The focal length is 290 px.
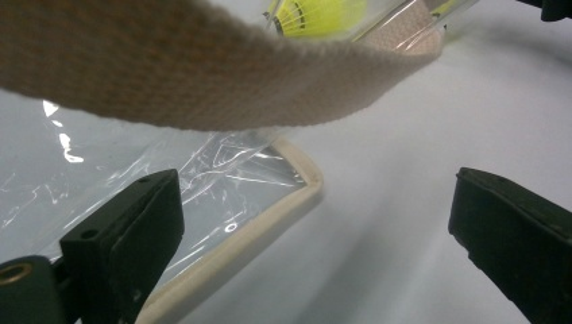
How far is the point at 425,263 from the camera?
5.76 inches

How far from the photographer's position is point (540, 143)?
22.6 centimetres

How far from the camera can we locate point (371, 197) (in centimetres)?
16.9

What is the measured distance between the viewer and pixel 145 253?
0.07 meters

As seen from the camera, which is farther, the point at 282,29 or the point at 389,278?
the point at 282,29

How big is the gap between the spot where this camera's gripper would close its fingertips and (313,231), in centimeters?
4.8

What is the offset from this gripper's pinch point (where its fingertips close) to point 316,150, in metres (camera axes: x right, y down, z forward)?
(0.010, -0.014, 0.076)

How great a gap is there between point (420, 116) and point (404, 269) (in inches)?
5.13

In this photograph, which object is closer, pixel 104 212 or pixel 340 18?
pixel 104 212

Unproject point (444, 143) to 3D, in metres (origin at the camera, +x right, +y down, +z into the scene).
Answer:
(0.115, -0.013, 0.210)

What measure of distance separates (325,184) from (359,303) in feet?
0.21

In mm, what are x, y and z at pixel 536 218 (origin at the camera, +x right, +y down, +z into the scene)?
(55, 12, 63)

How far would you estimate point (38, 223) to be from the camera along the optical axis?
133mm

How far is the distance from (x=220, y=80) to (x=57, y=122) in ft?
0.62

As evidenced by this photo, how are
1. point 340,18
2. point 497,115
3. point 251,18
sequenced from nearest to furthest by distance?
point 497,115
point 340,18
point 251,18

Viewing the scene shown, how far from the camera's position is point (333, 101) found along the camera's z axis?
0.06m

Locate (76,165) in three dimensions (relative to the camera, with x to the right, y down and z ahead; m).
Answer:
(-0.112, 0.002, 0.156)

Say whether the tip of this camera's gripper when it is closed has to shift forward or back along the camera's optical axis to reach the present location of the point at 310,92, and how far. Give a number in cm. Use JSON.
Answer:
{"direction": "back", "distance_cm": 5.8}

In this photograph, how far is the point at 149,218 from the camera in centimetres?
7.1

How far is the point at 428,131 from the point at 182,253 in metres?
0.18

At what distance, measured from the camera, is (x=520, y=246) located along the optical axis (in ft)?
0.22

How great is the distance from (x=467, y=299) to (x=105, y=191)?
0.608 feet

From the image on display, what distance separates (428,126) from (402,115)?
0.067 feet

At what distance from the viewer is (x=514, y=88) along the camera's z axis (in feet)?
0.91

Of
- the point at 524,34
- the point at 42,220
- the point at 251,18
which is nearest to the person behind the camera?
the point at 42,220

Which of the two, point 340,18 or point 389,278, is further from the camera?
point 340,18

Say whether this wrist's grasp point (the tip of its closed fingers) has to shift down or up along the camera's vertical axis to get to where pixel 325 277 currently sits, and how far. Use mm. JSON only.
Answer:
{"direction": "down", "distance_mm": 47}
